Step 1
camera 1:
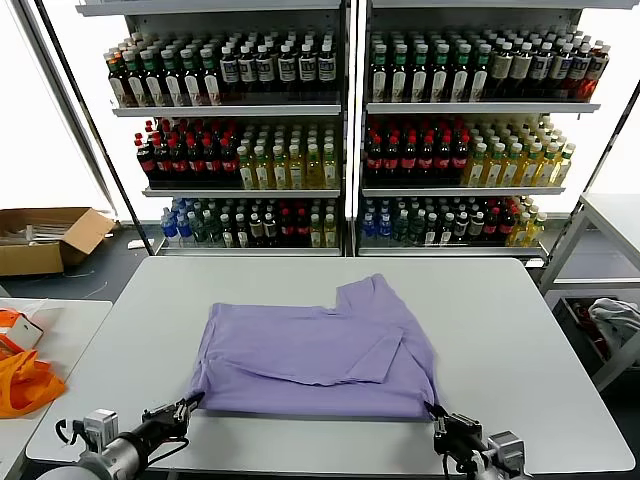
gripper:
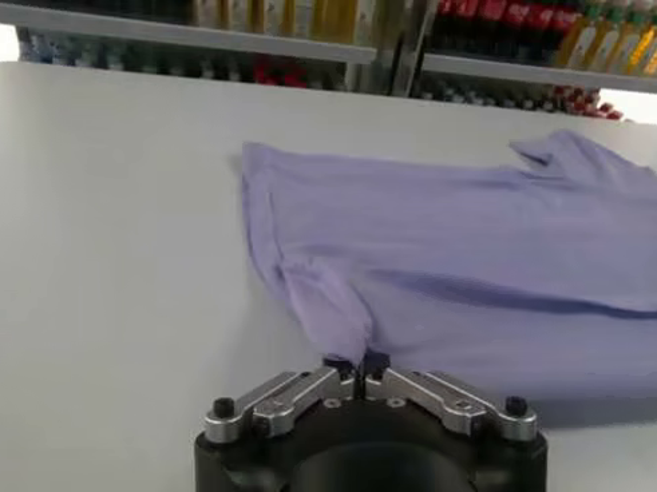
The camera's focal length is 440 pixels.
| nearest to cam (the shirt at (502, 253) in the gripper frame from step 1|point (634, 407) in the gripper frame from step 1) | point (634, 407) in the gripper frame from step 1 |
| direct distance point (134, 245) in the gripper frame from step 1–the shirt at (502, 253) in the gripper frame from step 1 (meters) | 0.284 |
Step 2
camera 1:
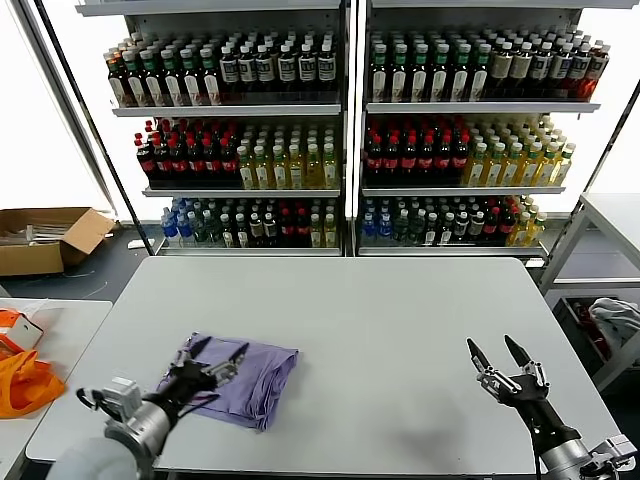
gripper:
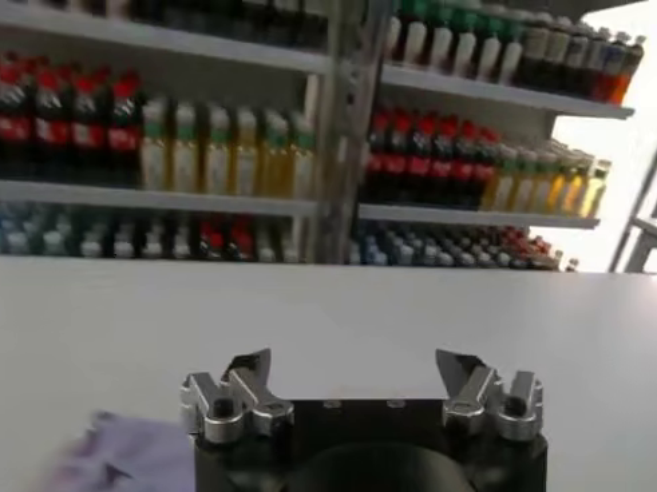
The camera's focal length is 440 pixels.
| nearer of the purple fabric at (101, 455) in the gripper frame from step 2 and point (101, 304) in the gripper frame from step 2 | purple fabric at (101, 455) in the gripper frame from step 2 |
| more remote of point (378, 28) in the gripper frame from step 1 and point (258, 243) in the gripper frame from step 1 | point (378, 28) in the gripper frame from step 1 |
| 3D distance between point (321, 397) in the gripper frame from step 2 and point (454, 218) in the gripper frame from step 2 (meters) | 1.015 |
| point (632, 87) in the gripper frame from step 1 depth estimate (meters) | 1.296 |
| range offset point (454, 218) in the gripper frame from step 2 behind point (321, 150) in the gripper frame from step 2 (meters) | 0.181 |
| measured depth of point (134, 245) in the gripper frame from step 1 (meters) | 0.309 |
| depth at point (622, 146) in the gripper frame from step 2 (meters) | 1.887 |
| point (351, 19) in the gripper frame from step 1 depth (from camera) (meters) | 1.062 |
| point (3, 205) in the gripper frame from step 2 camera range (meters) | 1.168 |
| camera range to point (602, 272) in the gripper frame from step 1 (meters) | 0.359 |
